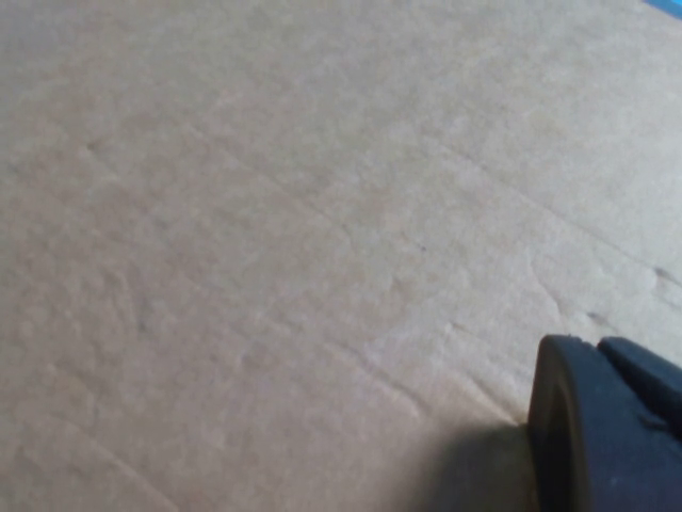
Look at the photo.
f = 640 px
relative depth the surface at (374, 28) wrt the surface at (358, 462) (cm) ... 10.5
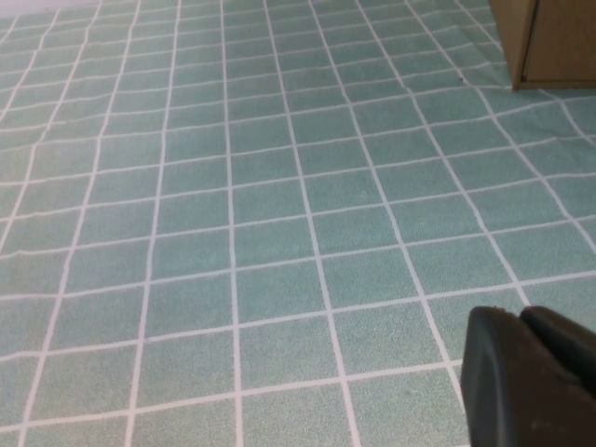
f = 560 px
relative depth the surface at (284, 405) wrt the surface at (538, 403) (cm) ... 15.0
